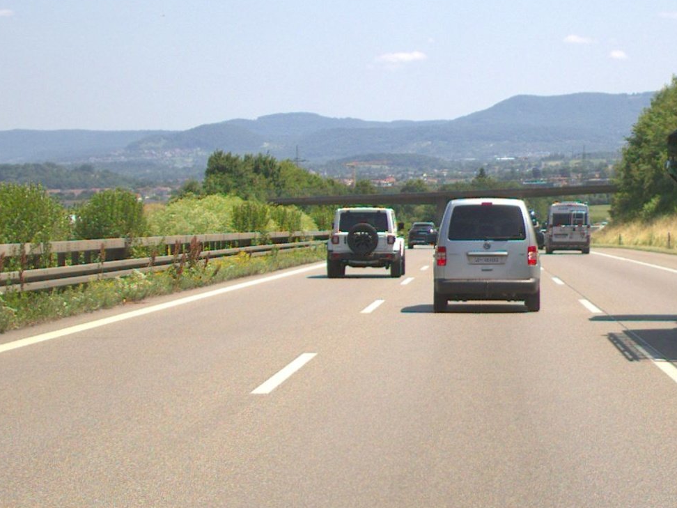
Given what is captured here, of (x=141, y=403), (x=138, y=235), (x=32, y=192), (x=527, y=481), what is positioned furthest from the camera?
(x=138, y=235)

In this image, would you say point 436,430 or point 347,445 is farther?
point 436,430

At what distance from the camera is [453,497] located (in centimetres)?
1281

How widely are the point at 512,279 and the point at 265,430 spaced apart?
20021 mm

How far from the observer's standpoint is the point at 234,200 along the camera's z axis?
72.2m

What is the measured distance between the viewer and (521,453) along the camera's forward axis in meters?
15.2

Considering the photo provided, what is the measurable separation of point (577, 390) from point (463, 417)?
9.36 ft

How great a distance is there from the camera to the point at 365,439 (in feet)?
52.5

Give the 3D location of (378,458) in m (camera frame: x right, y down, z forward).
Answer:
(0.25, 1.26, 14.81)

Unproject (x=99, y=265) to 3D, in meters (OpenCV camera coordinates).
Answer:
(-3.99, 0.18, 40.07)

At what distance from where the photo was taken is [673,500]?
12.7 metres

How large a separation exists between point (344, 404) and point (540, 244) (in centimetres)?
1789

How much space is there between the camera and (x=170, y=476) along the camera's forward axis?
13747mm

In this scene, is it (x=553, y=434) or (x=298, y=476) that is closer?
(x=298, y=476)

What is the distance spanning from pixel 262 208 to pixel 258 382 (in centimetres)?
5256

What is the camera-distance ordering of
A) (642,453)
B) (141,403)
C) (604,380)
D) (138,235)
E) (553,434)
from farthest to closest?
(138,235), (604,380), (141,403), (553,434), (642,453)

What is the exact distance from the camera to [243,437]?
1618 centimetres

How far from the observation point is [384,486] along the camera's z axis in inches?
526

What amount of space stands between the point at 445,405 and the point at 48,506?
690cm

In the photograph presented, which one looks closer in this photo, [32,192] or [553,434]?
[553,434]

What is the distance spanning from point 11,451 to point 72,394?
4713mm

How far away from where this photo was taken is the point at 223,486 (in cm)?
1326

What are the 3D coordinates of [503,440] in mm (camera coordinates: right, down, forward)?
(1109, 1245, 16037)
